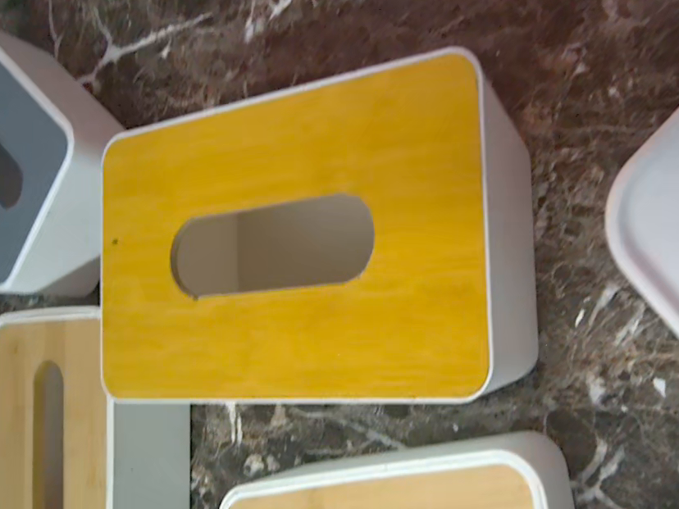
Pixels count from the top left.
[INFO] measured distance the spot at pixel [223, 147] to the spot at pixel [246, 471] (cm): 20
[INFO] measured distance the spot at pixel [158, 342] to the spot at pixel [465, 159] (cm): 17
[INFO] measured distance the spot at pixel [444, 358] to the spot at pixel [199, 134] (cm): 16
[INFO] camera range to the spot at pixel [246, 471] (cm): 37
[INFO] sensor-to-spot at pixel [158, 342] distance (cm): 28
